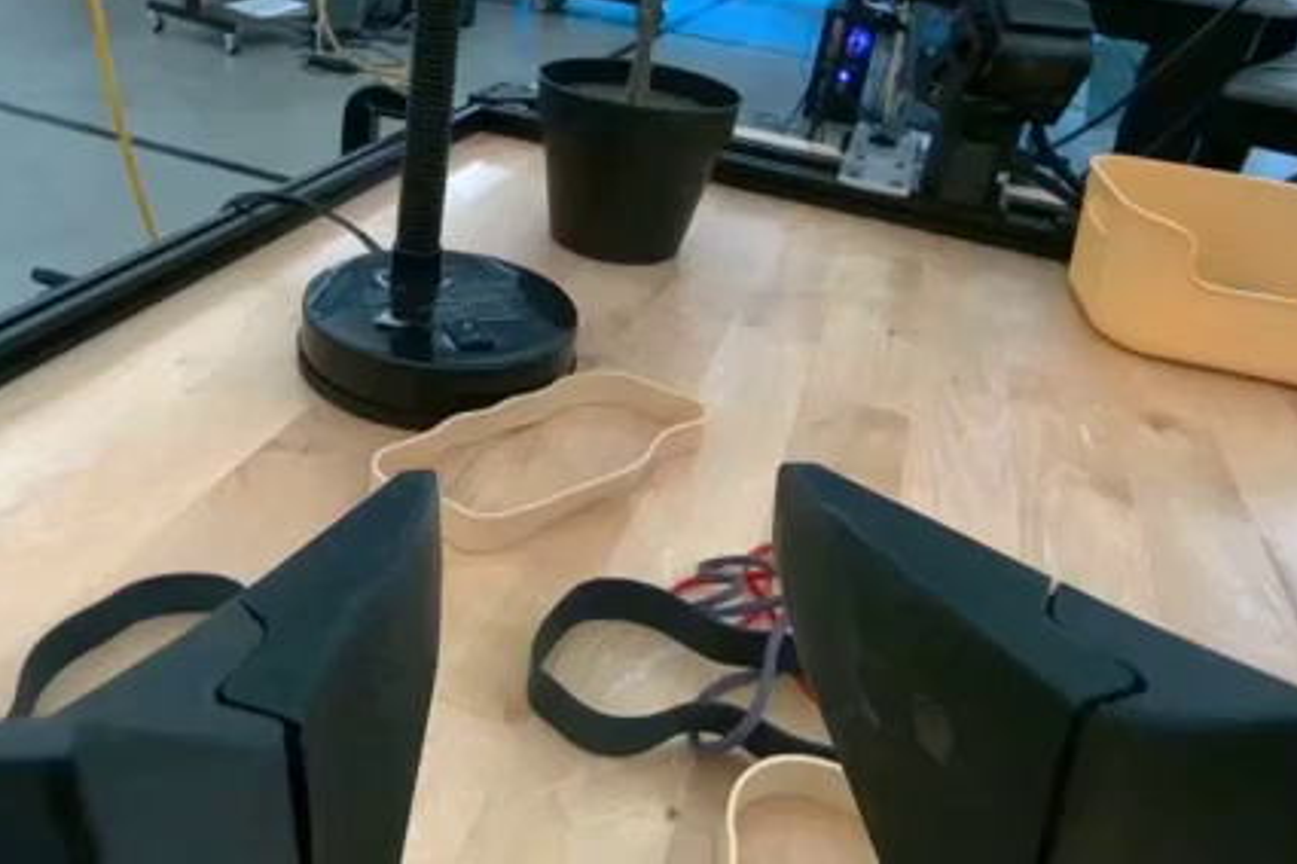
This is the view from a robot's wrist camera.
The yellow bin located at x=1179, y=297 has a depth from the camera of 0.51 meters.
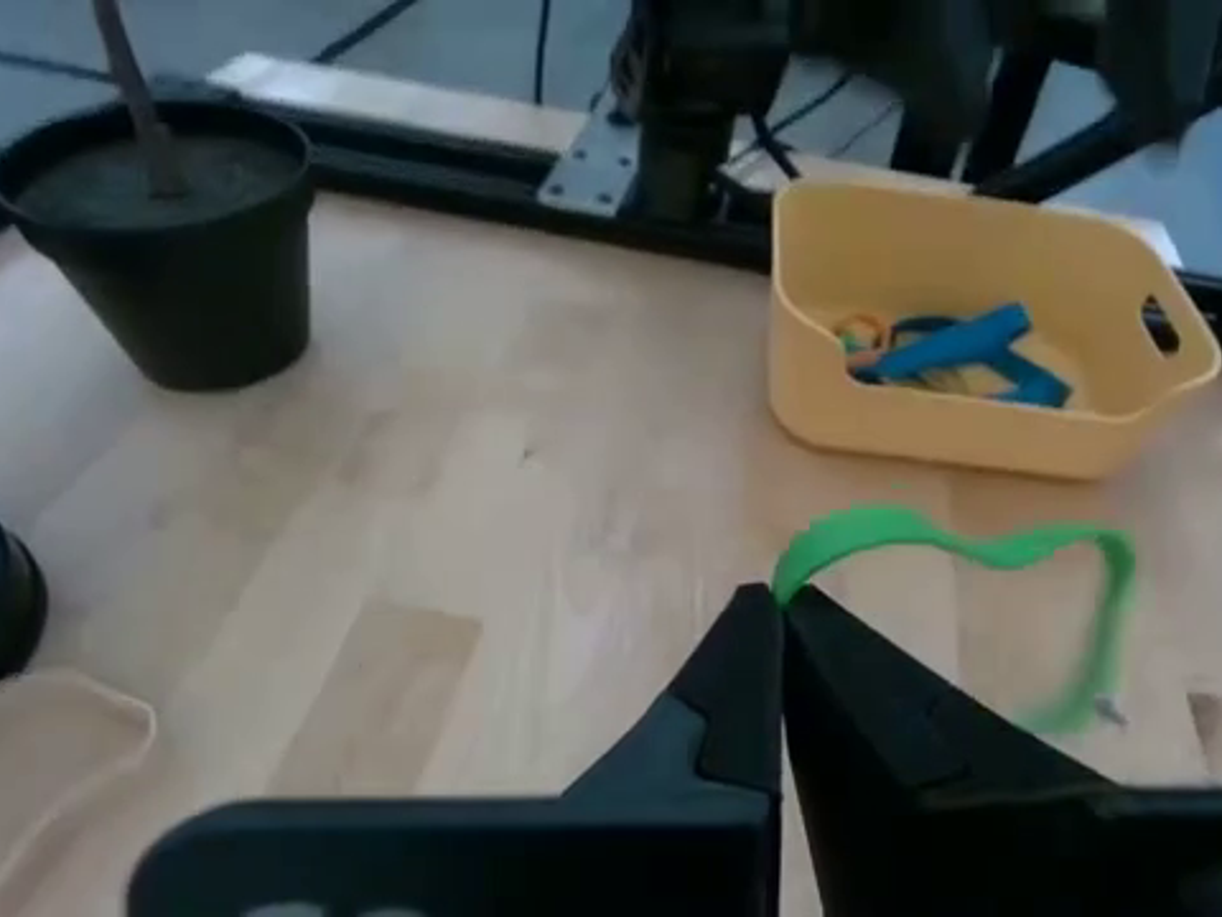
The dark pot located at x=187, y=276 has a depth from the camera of 0.34 meters.
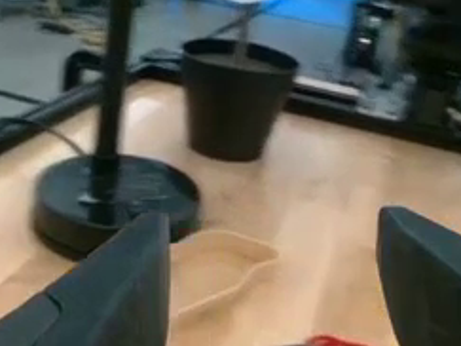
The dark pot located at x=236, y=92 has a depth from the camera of 0.57 meters.
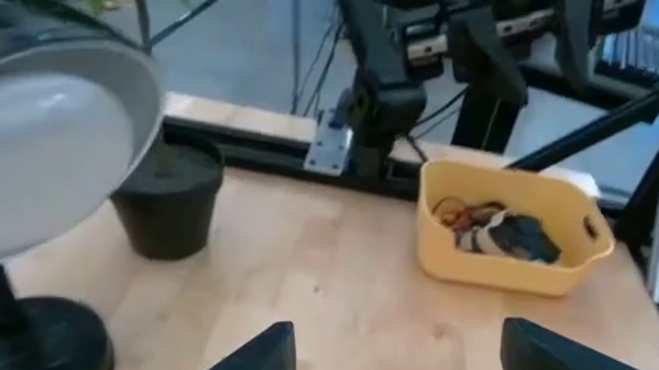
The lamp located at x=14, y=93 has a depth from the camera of 0.16 meters.
